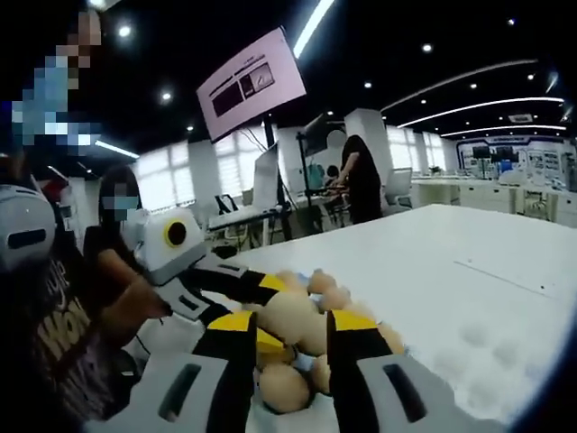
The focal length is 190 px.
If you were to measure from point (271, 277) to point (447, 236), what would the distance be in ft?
1.733

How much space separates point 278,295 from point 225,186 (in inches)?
172.81

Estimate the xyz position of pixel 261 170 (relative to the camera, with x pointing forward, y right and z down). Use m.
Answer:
(0.855, -0.141, -0.246)

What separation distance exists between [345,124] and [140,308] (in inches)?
198.22

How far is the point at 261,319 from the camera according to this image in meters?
0.137

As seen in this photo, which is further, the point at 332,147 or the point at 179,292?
the point at 332,147

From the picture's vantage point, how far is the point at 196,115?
3.122 metres

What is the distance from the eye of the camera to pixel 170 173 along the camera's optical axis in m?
3.766

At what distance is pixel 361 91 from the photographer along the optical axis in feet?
10.317

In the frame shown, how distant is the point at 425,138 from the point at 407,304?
6699mm

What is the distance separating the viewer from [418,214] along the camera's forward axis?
711mm

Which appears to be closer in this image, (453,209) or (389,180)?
(453,209)

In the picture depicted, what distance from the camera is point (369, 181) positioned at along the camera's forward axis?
193.3 centimetres

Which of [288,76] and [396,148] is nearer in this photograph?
[288,76]

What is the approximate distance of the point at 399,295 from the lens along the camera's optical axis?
25.5 cm

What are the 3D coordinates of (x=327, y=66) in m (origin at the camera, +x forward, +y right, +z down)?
(2.342, 0.609, -2.619)

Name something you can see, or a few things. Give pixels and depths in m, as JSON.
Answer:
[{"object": "egg", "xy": [293, 317], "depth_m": 0.135}]

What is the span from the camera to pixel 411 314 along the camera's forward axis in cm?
20.5
